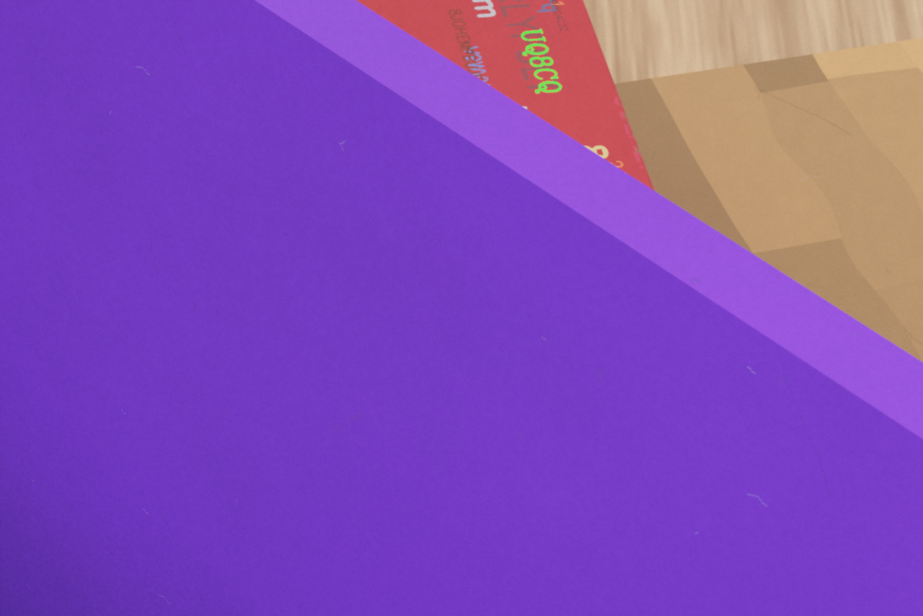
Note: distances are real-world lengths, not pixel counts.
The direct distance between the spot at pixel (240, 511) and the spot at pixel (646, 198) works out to 8.6 cm.
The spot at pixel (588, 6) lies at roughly 62.2 cm from the camera.
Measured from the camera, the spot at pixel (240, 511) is 29.4 cm away.
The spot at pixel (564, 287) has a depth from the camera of 23.0 cm.
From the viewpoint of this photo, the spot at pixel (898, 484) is 21.0 cm away.
